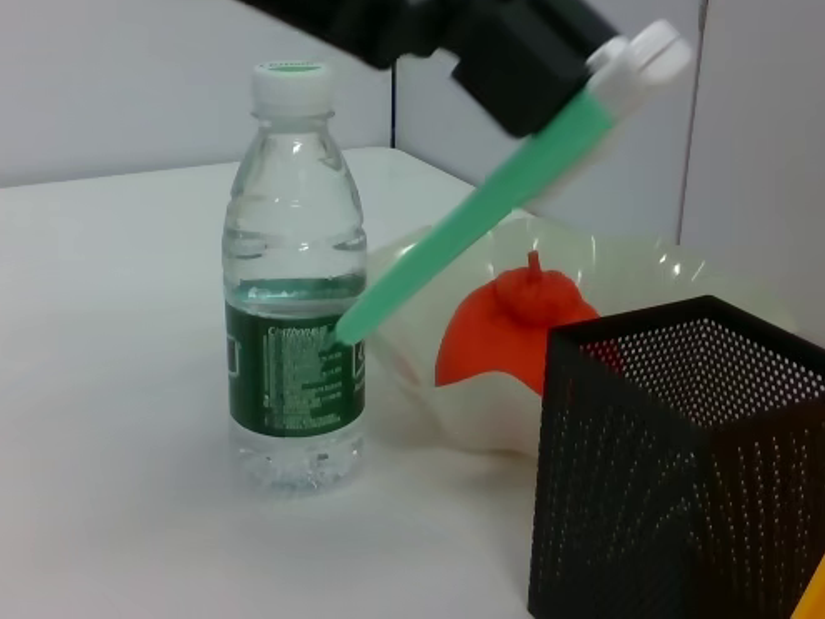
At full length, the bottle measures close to 18 cm.
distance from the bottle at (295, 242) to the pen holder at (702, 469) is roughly 18 cm
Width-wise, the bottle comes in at 6 cm.
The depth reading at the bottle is 40 cm.
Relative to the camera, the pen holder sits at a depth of 27 cm.
